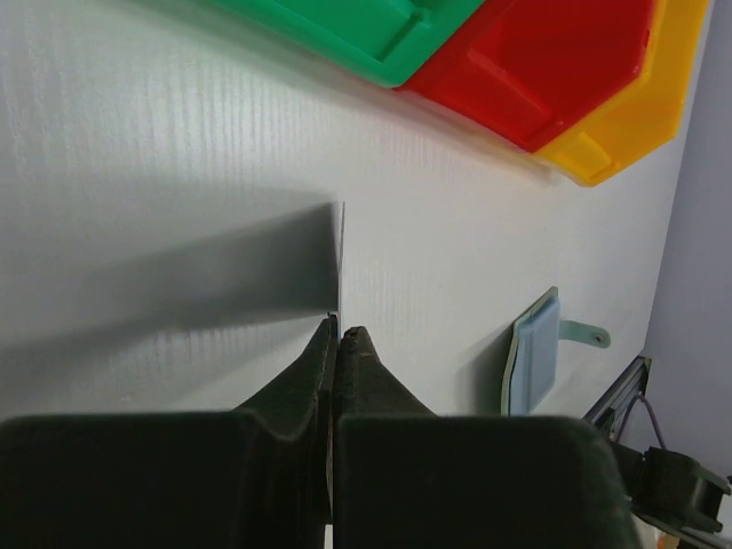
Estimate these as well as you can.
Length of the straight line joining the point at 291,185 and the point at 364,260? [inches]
2.2 in
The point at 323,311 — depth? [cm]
20.5 cm
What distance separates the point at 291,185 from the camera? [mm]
178 mm
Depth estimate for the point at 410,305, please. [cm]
25.4 cm
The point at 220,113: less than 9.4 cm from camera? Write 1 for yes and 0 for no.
0
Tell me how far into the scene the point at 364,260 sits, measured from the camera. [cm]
21.9 cm
